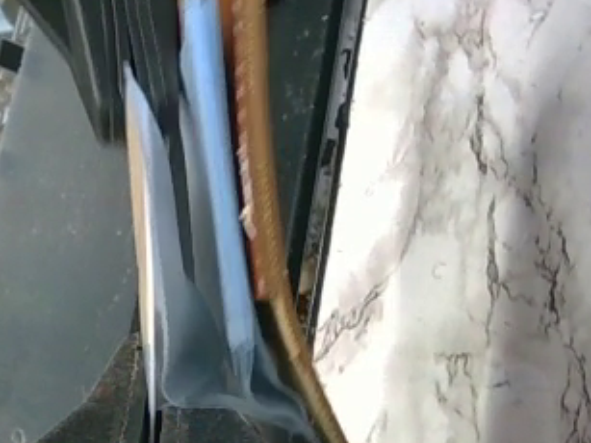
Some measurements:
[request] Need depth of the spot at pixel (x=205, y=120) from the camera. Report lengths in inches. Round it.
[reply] 5 in.
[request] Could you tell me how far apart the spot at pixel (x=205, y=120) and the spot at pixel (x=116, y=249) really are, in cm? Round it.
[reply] 34 cm.
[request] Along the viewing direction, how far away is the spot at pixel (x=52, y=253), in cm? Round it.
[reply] 55 cm.
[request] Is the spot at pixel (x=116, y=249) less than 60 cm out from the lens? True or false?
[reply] True.
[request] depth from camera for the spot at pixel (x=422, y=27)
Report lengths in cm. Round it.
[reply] 31 cm.
